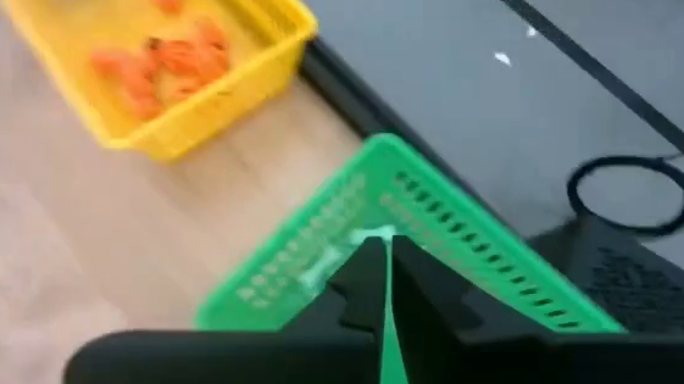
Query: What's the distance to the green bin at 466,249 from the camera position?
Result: ~0.192 m.
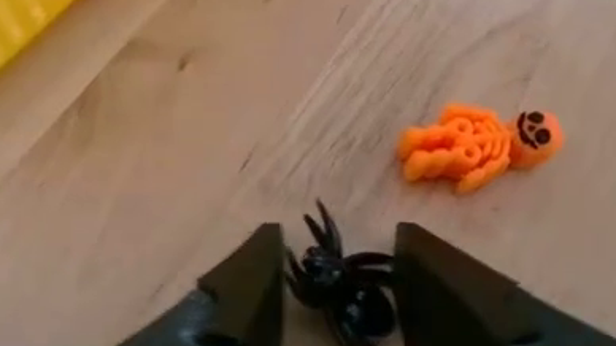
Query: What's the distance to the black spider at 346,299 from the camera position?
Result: ~0.088 m.
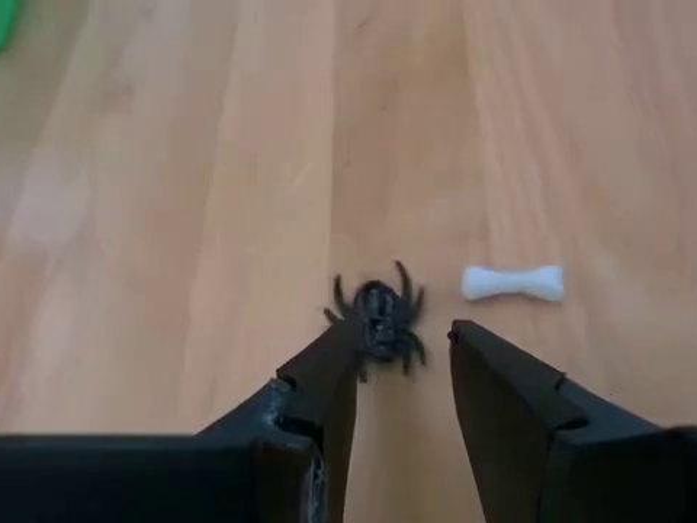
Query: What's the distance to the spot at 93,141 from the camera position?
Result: ~0.199 m.
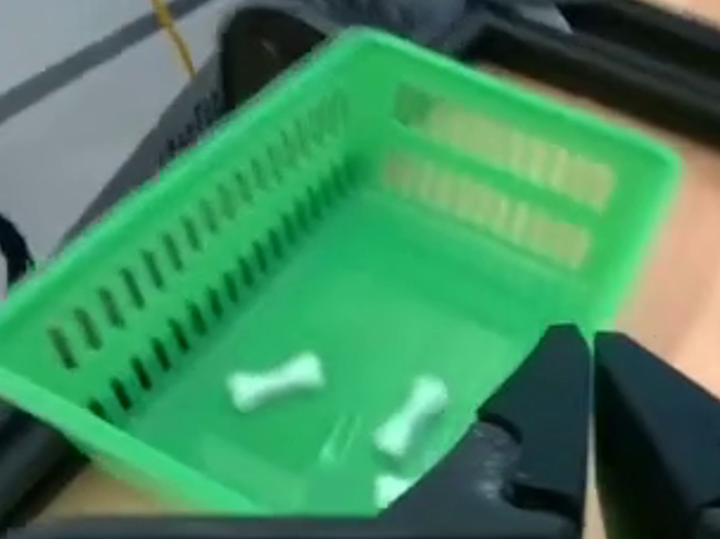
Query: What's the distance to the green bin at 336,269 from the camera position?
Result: ~0.250 m.
